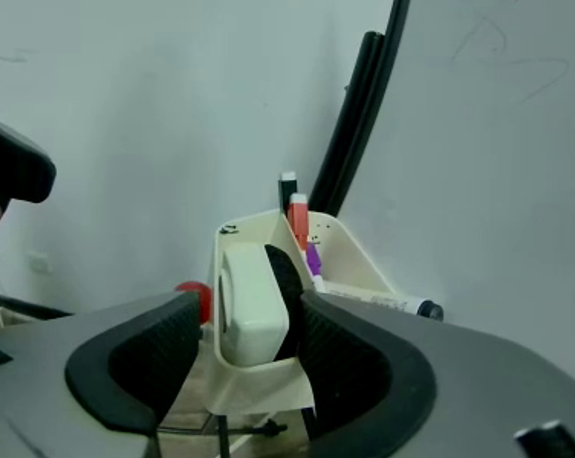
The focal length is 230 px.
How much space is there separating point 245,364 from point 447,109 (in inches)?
6.89

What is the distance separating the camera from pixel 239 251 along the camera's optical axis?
0.123 meters

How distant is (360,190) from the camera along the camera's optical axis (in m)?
0.184

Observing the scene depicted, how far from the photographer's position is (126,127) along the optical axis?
45.9 centimetres

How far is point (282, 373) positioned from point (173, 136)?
582 mm

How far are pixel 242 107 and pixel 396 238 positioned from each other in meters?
0.534

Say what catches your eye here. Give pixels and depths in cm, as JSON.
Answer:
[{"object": "eraser", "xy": [250, 307], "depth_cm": 10.6}]

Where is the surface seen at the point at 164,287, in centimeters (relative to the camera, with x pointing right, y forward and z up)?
(-44.1, 78.6, -23.2)

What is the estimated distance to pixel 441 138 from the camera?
0.115 m

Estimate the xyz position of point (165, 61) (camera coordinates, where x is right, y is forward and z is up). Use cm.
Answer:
(-28.5, 40.6, 39.1)

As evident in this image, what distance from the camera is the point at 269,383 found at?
125mm

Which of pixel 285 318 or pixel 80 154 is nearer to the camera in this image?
pixel 285 318

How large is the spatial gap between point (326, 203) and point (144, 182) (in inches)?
21.92

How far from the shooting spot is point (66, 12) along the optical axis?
0.237 metres

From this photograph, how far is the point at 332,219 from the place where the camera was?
203 mm

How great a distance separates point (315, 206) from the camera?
0.223m

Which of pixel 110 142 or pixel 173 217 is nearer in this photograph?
pixel 110 142

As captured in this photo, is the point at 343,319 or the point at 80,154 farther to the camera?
the point at 80,154
